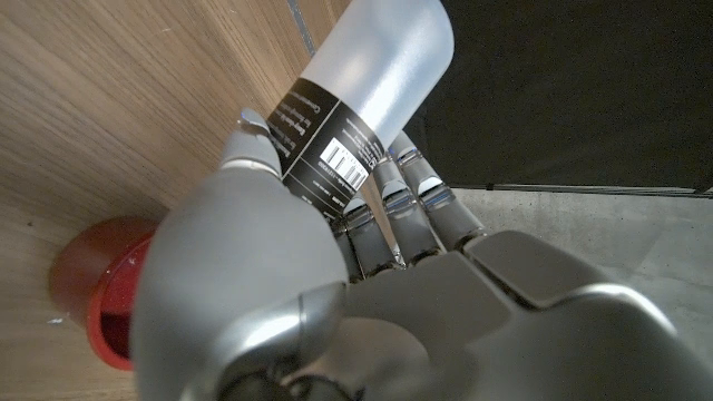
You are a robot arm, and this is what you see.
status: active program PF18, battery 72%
Which of the point at <399, 28> or the point at <588, 163> is the shorter distance from the camera?

The point at <399, 28>.

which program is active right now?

PF18

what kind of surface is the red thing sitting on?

it's on a wooden surface with visible grain.

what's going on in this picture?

a metallic robot hand is holding a silvery cylinder with a black label over a wooden surface, with a red container off to one side.

Need depth of the point seen at <362, 94> from the camera. Give it in millimeters.

100 mm.

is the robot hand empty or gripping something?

gripping something

